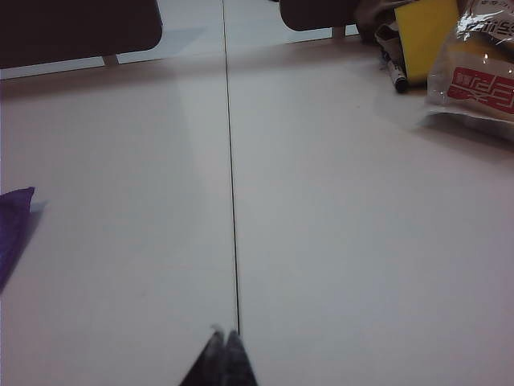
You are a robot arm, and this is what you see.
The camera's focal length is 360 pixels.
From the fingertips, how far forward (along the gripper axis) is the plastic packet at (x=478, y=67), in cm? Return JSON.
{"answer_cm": 28.9}

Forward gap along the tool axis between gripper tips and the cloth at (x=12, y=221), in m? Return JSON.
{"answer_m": 0.188}

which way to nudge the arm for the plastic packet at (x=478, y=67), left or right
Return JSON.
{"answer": "right"}

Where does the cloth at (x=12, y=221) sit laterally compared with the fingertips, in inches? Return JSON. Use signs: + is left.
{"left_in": 8.2}

